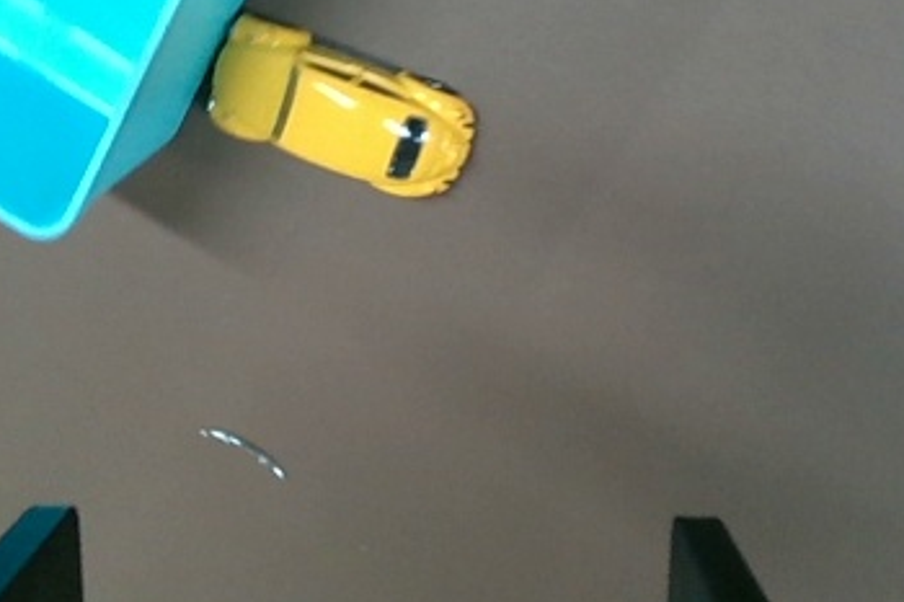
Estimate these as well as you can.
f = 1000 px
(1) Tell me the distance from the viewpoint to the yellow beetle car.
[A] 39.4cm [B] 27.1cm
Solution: A
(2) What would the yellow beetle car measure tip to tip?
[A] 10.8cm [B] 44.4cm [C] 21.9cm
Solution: A
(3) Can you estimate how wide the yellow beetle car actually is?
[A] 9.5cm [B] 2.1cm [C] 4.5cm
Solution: C
